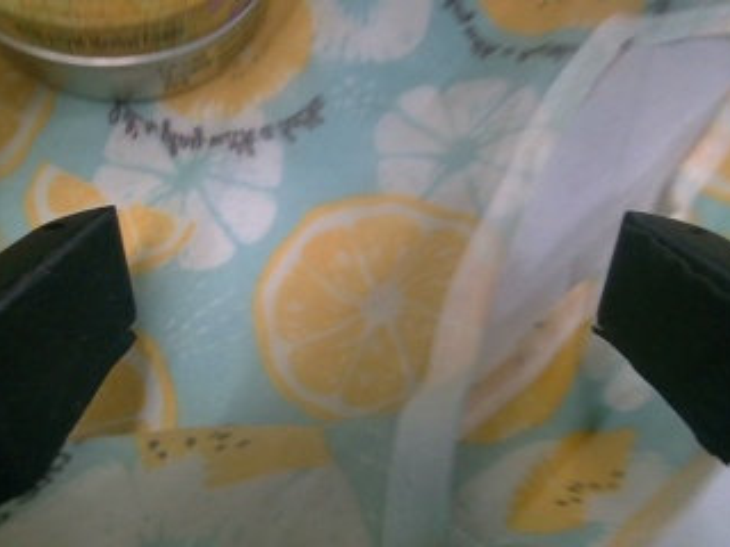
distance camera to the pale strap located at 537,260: 0.12 meters
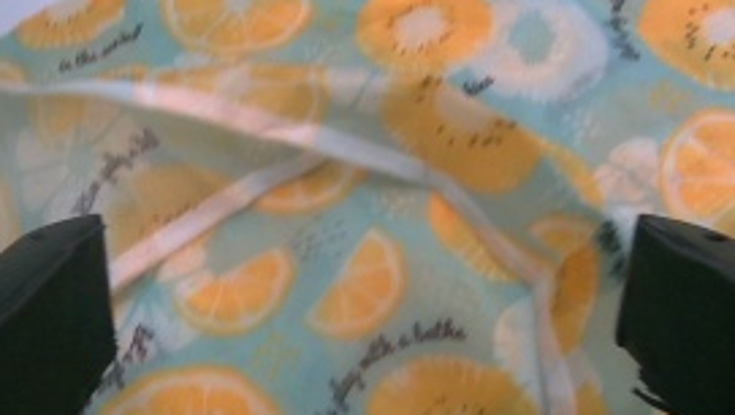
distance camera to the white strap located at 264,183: 0.18 meters
